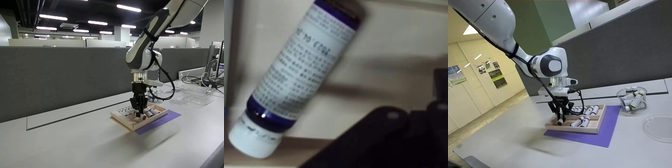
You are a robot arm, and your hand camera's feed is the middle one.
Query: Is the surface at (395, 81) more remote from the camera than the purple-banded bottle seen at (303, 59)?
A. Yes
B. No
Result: A
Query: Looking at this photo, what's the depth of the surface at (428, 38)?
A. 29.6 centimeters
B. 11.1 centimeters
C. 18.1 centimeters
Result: C
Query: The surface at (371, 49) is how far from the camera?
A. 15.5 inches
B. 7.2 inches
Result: B
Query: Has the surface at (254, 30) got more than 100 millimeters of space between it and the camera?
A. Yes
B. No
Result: A
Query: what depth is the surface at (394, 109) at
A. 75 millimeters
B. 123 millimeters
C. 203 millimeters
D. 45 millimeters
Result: B
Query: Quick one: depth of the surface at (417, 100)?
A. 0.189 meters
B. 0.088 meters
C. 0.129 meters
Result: A
